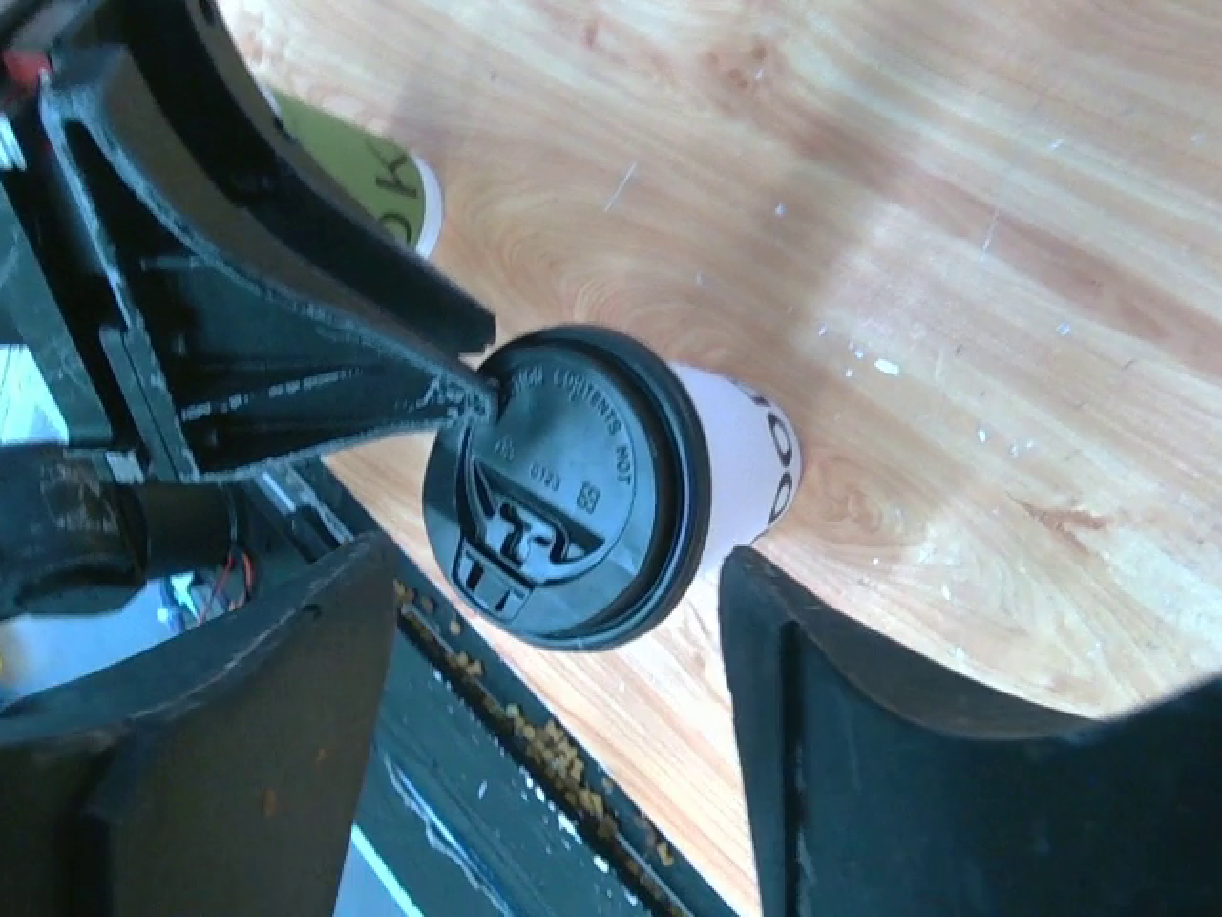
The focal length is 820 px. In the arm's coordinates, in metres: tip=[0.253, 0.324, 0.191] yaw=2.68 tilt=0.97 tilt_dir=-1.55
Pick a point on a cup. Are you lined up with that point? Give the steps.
Cup: pixel (598, 495)
Spot straight below the gripper: (848, 479)
Gap right in the picture ≈ -0.029 m
Gap up in the picture ≈ 0.004 m
Picture right, in the arm's axes = (cos(yaw), sin(yaw)) = (cos(2.68), sin(2.68)) = (-0.895, 0.445)
Picture up, in the arm's axes = (-sin(yaw), cos(yaw)) = (-0.445, -0.895)
Move = gap right * picture right + gap up * picture up = -0.029 * (-0.895, 0.445) + 0.004 * (-0.445, -0.895) = (0.024, -0.016) m
Goal = tip + move = (0.253, 0.324) + (0.024, -0.016) = (0.277, 0.308) m
Length of the move = sqrt(0.024^2 + (-0.016)^2) = 0.029 m
Lined up (within 0.02 m)? 0.029 >= 0.02, so no
